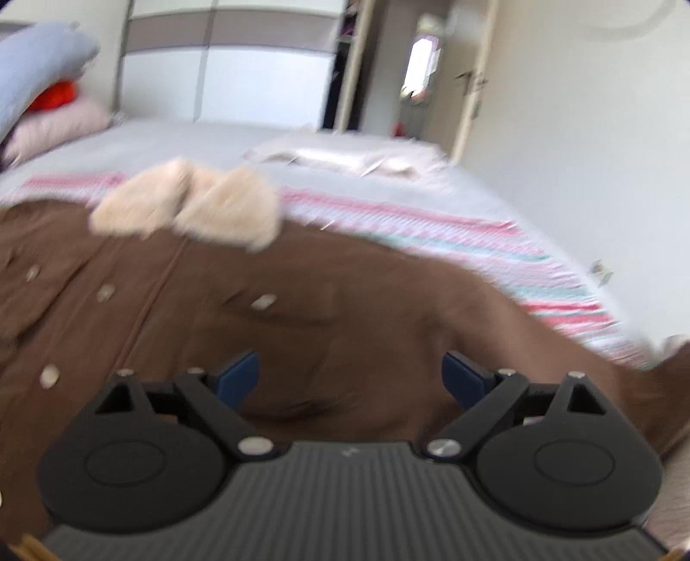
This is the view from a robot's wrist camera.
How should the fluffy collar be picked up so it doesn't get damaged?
Grip it gently, without yanking.

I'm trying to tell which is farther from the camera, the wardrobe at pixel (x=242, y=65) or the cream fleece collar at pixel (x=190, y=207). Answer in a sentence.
That would be the wardrobe.

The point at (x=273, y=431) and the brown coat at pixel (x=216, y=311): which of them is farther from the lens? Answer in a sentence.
The brown coat at pixel (x=216, y=311) is the farther one.

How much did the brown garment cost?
Can't tell the price from a photo.

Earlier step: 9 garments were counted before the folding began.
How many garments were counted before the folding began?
There were 9 garments counted before the folding began.

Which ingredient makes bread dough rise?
Yeast.

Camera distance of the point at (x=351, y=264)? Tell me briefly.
Maybe 0.323 metres.

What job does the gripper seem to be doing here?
It seems to be handling or folding a coat laid out on a bed.

